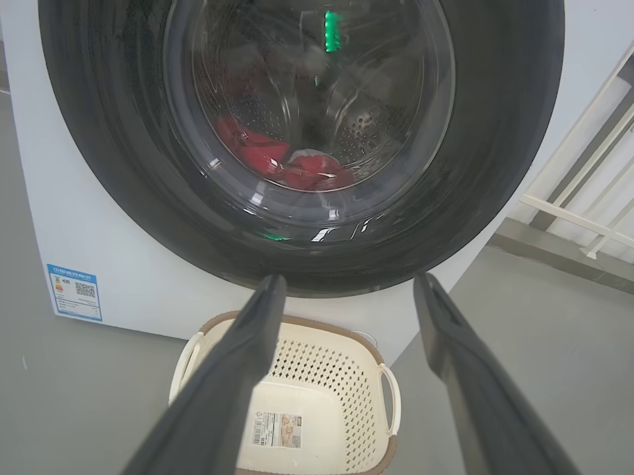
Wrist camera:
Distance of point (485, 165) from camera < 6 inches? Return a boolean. false
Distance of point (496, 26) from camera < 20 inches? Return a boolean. true
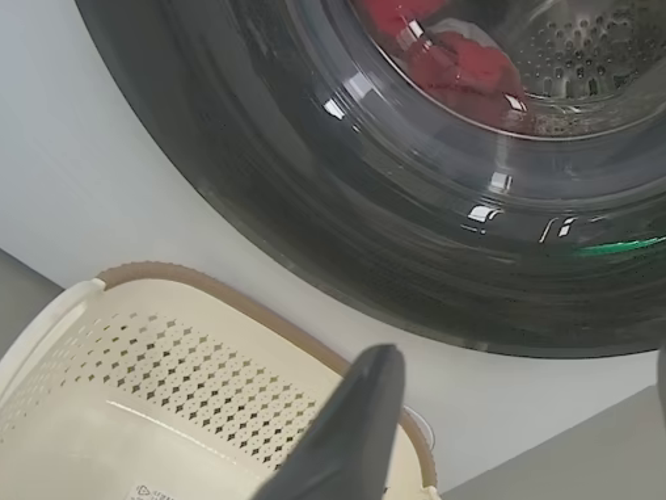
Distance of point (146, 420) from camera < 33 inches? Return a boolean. true
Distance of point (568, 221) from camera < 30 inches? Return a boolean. true
